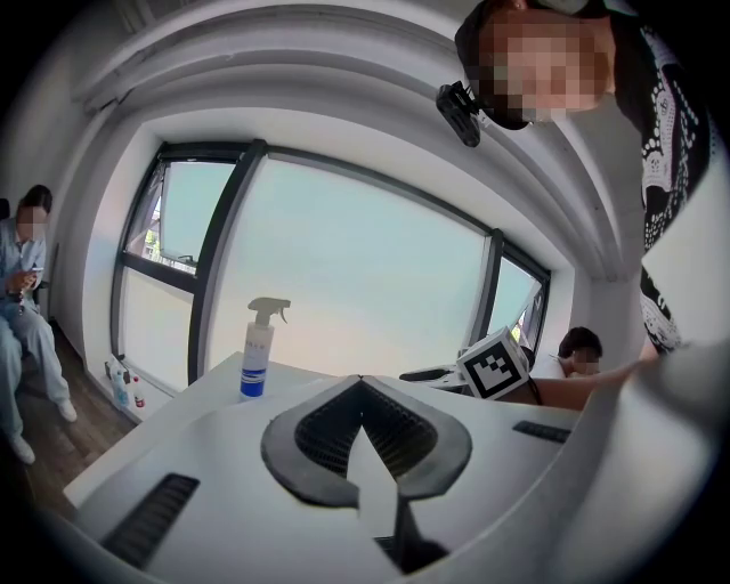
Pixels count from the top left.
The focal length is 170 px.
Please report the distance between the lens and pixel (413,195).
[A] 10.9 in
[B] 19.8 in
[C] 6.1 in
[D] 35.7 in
[D] 35.7 in
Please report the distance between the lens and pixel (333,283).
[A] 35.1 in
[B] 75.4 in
[A] 35.1 in
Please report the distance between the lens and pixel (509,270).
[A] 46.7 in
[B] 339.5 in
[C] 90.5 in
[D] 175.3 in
[A] 46.7 in
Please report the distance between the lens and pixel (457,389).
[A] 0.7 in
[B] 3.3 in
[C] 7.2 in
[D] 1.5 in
[C] 7.2 in
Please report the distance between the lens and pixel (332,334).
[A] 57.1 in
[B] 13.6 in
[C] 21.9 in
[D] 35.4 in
[D] 35.4 in
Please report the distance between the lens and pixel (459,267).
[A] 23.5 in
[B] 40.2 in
[B] 40.2 in
